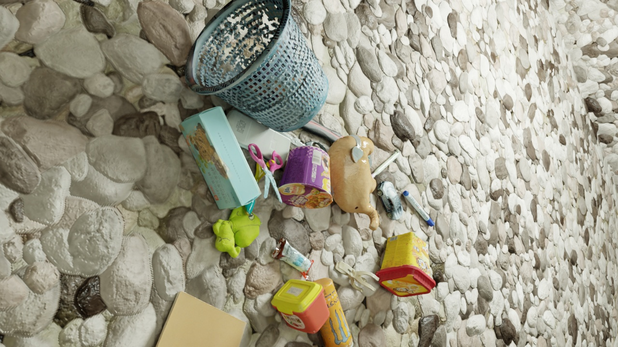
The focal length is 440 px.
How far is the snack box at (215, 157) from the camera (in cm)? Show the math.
Edge pixels: (198, 113), (242, 205)
Real span ≈ 17.9 cm
Span in pixels = √((242 − 198)² + (205 − 113)²) = 102 px
Distance = focal length × real span ÷ span in pixels = 440 × 17.9 ÷ 102 = 77.2 cm
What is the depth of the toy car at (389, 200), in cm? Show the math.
Edge pixels: (382, 181), (399, 218)
Real span ≈ 10.4 cm
Span in pixels = √((399 − 382)² + (218 − 181)²) = 41 px
Distance = focal length × real span ÷ span in pixels = 440 × 10.4 ÷ 41 = 111.6 cm
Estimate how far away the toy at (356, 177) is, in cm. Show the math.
Edge pixels: (365, 136), (371, 230)
Real span ≈ 21.0 cm
Span in pixels = √((371 − 365)² + (230 − 136)²) = 94 px
Distance = focal length × real span ÷ span in pixels = 440 × 21.0 ÷ 94 = 98.3 cm
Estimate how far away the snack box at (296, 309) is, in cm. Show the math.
Edge pixels: (271, 304), (327, 304)
Real span ≈ 10.6 cm
Span in pixels = 327 − 271 = 56 px
Distance = focal length × real span ÷ span in pixels = 440 × 10.6 ÷ 56 = 83.3 cm
